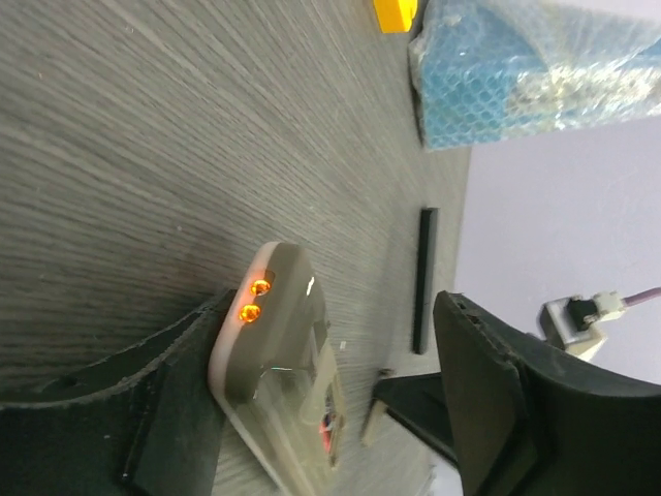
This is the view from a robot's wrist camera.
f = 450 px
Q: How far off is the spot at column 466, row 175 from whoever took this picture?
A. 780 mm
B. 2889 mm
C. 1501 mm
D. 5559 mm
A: A.
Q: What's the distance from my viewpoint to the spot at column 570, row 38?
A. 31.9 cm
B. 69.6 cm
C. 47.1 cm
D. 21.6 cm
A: A.
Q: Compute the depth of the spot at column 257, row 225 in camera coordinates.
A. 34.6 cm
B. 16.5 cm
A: B.
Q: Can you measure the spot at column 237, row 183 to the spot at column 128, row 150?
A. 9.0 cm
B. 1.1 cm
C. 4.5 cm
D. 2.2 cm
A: C.
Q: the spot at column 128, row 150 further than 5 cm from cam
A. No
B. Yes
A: B.
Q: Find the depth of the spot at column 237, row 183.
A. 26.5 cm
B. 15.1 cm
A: B.
